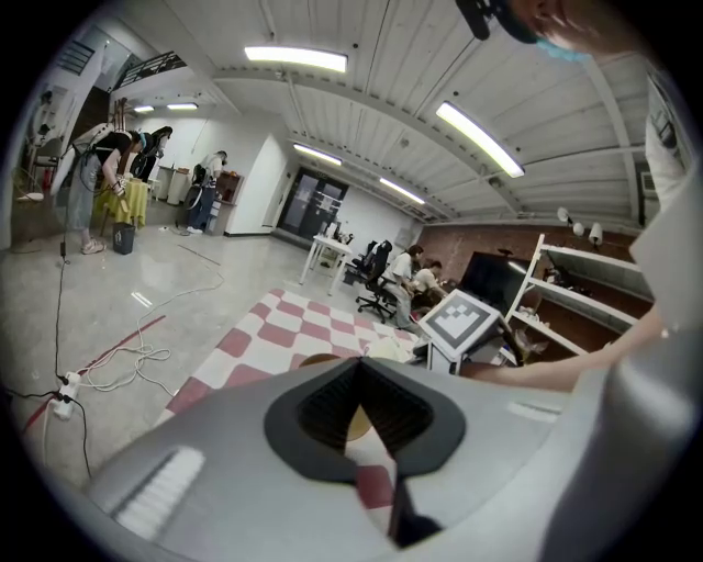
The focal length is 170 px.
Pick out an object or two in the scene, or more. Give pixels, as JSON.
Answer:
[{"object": "bowl", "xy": [354, 426]}]

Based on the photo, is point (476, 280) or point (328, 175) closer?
point (476, 280)

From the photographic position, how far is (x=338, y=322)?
1.755 feet

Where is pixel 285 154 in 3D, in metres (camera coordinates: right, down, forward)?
(-1.827, -3.293, 3.520)

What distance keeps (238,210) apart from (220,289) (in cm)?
242.5

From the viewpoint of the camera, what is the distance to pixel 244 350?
0.26m

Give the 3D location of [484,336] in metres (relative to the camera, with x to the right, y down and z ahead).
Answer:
(0.126, 0.055, 0.131)

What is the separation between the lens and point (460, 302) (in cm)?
16.2

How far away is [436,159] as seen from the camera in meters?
2.38

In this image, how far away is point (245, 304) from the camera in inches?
55.72

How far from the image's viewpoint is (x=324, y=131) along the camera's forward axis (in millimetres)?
2765

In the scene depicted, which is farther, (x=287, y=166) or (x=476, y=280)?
(x=287, y=166)

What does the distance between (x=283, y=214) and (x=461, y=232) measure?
17.206 feet

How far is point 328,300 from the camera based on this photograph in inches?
94.88

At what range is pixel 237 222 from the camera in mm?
3057

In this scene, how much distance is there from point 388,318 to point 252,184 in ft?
12.73

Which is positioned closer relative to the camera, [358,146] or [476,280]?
[476,280]

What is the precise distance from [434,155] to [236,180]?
148.60 inches
